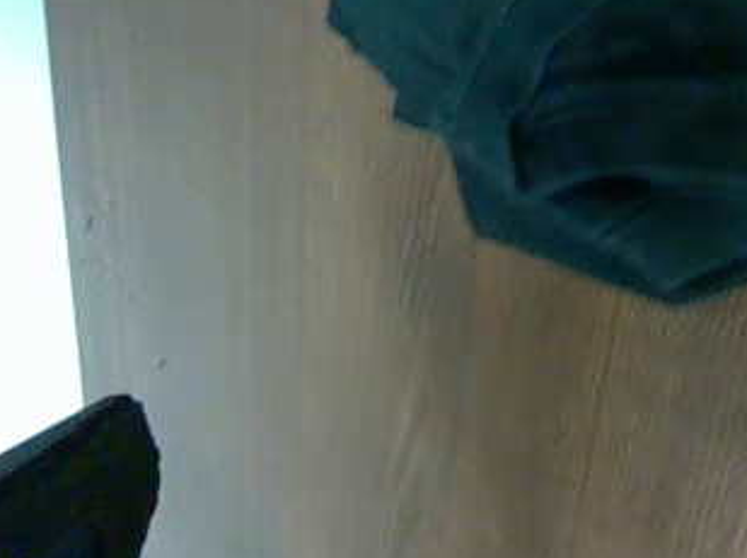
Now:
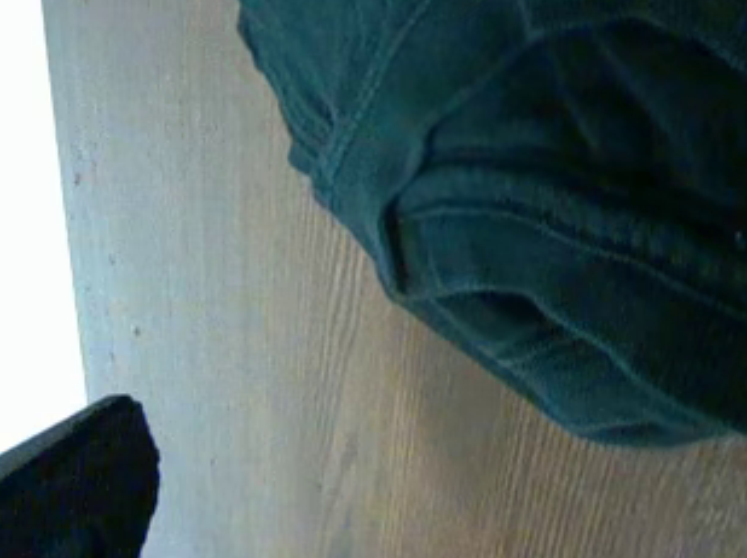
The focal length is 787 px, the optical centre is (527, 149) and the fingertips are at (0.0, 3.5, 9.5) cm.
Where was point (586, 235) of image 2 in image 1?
[689, 101]
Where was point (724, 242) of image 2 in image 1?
out of view
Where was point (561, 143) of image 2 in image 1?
[654, 46]
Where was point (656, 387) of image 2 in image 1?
out of view
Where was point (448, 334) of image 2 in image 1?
[551, 238]
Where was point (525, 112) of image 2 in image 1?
[628, 25]
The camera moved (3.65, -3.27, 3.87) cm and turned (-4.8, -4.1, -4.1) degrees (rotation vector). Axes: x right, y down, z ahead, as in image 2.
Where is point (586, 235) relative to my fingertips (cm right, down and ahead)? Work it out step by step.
Same point in image 1: (689, 101)
Lens distortion: small
With the camera's turn undone = (689, 101) rotated by (4.8, 4.1, 4.1) degrees = (756, 47)
Shift in y = 47 - 235 = -188 px
Pixels from centre = 47 - 149 = -102 px
Depth = (focal length * move down - pixels from centre * move ahead) / shift = (787 * (-3.27) - (-102) * 3.87) / (-188) = (-2573.49 - (-394.74)) / (-188) = -2178.75 / (-188) = 11.6 cm
Right of the camera = (x - centre x) * depth / focal length = (586 - 527) * 11.6 / 787 = 0.9 cm
Down from the camera = (y - centre y) * depth / focal length = (235 - 149) * 11.6 / 787 = 1.3 cm
From the fingertips = (right, down, depth) - fingertips = (0.9, 1.3, 11.6) - (0.0, 3.5, 9.5) = (0.9, -2.2, 2.1) cm
If I closed now, would that point be between the fingertips? no
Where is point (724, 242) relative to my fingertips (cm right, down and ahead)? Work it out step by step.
Same point in image 1: out of view, so can't triangulate
Estimated depth ~ 9.8 cm
Right of the camera = (x - centre x) * depth / focal length = (724 - 527) * 9.8 / 787 = 2.5 cm
Down from the camera = (y - centre y) * depth / focal length = (242 - 149) * 9.8 / 787 = 1.2 cm
From the fingertips = (right, down, depth) - fingertips = (2.5, 1.2, 9.8) - (0.0, 3.5, 9.5) = (2.5, -2.3, 0.3) cm
If I closed now, would that point be between the fingertips? no
